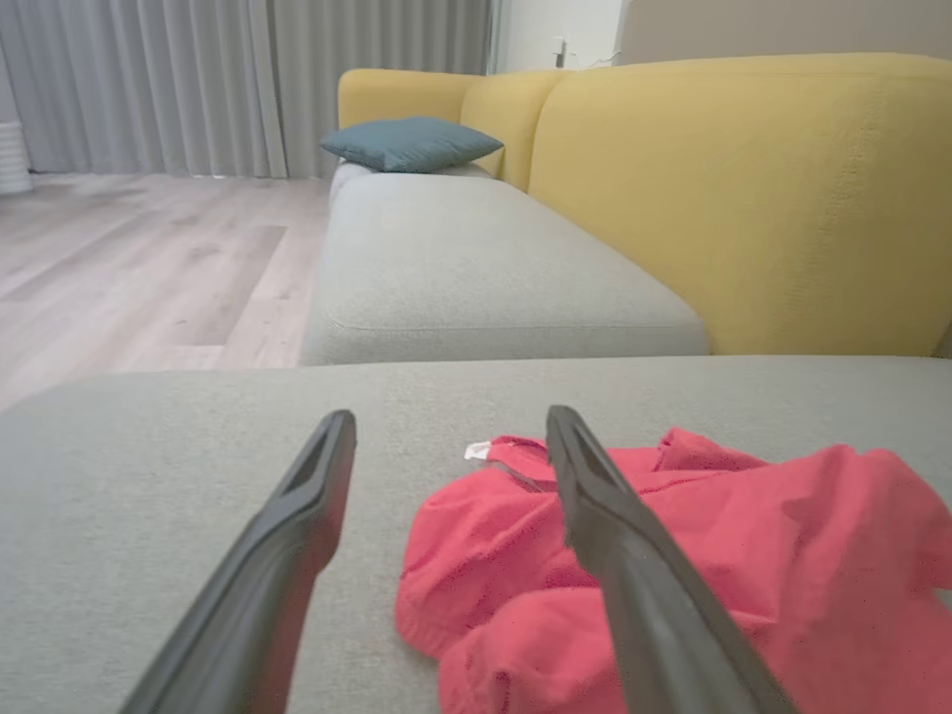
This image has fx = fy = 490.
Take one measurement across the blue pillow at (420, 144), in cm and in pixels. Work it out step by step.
Real size ≈ 65.0 cm
Edges: (321, 144), (502, 144)
Size in the image = 502 - 321 = 181 px
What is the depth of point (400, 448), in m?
0.324
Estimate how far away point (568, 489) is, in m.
0.087
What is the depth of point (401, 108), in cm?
253.4
